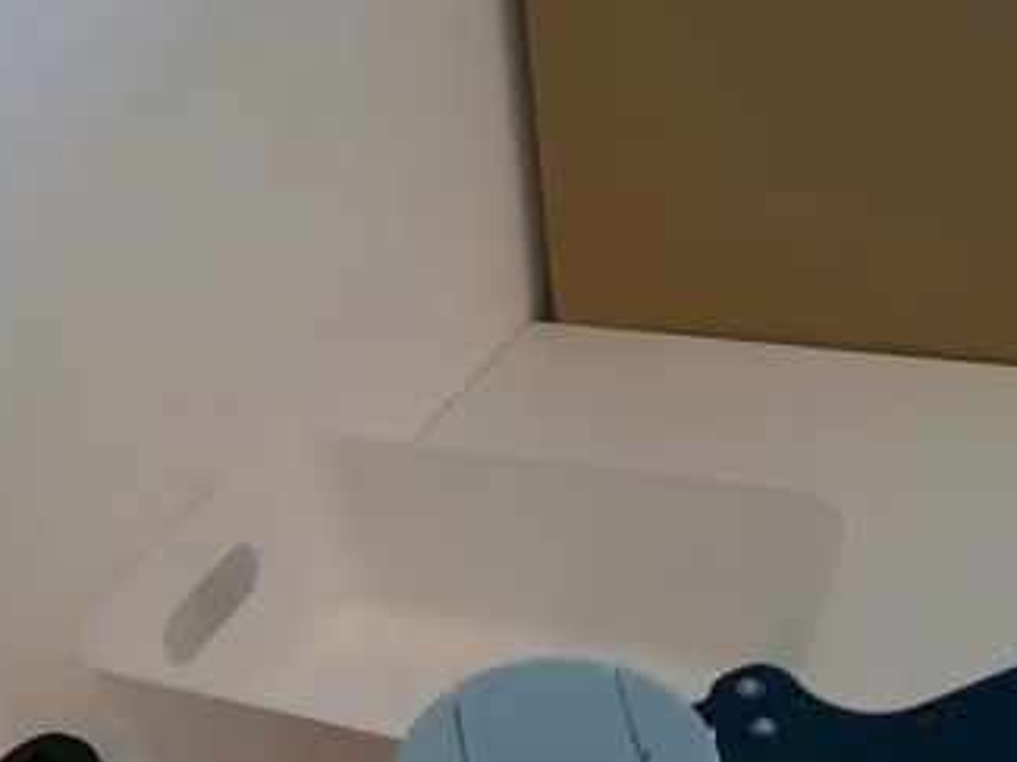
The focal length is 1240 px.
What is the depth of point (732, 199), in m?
0.88
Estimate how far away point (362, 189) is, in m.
0.77
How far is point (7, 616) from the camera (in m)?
0.56
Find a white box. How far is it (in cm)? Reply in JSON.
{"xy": [356, 575], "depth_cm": 68.2}
